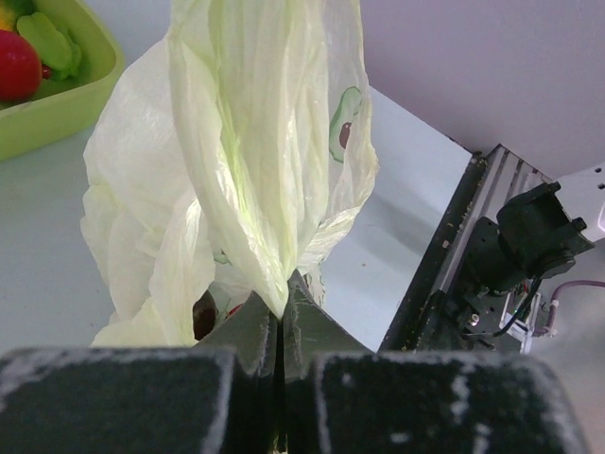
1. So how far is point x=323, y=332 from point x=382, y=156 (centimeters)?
roughly 56.1 centimeters
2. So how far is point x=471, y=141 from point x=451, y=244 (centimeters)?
roughly 29.2 centimeters
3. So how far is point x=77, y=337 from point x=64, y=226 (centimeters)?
roughly 11.6 centimeters
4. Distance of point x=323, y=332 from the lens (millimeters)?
Estimated at 88 millimeters.
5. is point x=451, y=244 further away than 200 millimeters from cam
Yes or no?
Yes
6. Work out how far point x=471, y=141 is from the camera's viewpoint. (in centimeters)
Close to 77.2 centimeters.
